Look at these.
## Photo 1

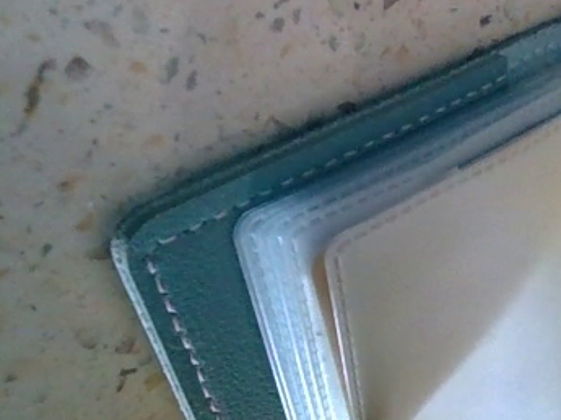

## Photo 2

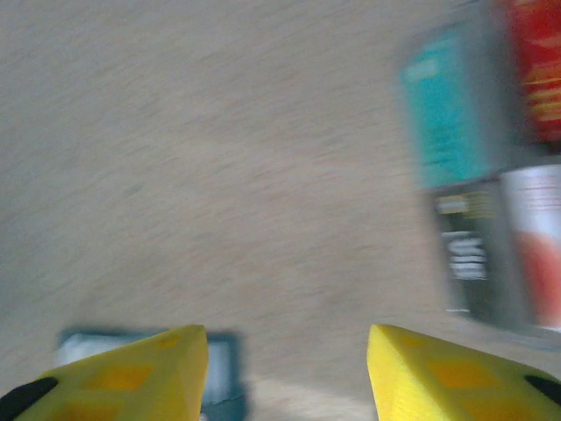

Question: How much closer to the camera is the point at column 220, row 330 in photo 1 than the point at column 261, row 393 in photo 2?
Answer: 18.2 centimetres

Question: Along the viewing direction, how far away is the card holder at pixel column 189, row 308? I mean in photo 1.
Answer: 7.5 centimetres

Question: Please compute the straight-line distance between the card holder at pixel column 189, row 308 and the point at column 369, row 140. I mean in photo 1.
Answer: 3.0 centimetres

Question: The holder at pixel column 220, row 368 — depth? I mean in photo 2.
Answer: 25.8 centimetres

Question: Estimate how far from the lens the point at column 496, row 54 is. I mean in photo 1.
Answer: 9.0 centimetres

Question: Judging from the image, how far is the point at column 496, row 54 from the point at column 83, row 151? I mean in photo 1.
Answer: 5.8 centimetres

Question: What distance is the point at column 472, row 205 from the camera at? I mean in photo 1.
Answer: 8.2 centimetres

